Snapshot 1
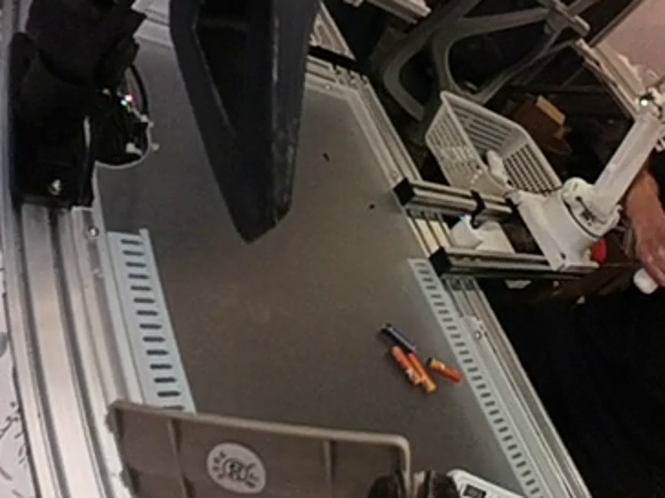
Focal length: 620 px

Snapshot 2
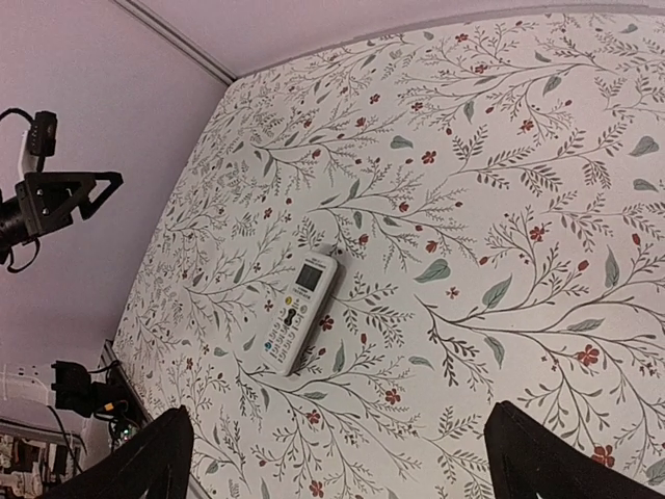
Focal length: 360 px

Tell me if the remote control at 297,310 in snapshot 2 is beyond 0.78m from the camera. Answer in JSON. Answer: {"value": false}
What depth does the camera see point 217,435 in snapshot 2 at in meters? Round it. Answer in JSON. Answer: {"value_m": 0.39}
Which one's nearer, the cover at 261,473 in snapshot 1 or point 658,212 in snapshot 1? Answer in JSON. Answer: {"value": "cover at 261,473 in snapshot 1"}
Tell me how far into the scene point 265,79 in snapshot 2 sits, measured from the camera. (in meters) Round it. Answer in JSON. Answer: {"value_m": 0.68}
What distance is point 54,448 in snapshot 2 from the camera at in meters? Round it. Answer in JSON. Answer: {"value_m": 0.69}
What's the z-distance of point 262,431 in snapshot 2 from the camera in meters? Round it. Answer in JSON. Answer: {"value_m": 0.35}
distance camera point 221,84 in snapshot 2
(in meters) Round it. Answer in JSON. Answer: {"value_m": 0.84}
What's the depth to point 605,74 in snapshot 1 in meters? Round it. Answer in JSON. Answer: {"value_m": 3.04}
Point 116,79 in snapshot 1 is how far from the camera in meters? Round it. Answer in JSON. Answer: {"value_m": 0.45}
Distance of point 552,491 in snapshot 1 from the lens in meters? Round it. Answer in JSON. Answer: {"value_m": 0.63}
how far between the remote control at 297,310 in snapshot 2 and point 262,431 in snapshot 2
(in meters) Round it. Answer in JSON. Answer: {"value_m": 0.15}
